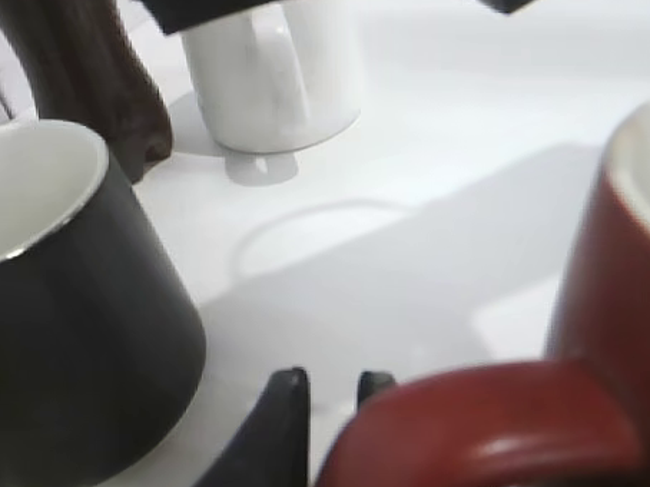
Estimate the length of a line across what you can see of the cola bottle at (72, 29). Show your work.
True span ~ 5.0 cm
Opposite edges: (17, 57), (117, 7)
Span in the image = sqrt((117 - 17)**2 + (57 - 7)**2) = 112 px
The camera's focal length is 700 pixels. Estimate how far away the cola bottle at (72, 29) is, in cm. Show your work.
Distance = focal length * true span / span in the image = 700 * 5.0 / 112 = 31.2 cm
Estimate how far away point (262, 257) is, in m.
0.291
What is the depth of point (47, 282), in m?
0.182
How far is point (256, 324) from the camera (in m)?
0.261
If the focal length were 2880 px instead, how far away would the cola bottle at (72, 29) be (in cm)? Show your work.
Distance = focal length * true span / span in the image = 2880 * 5.0 / 112 = 128.6 cm
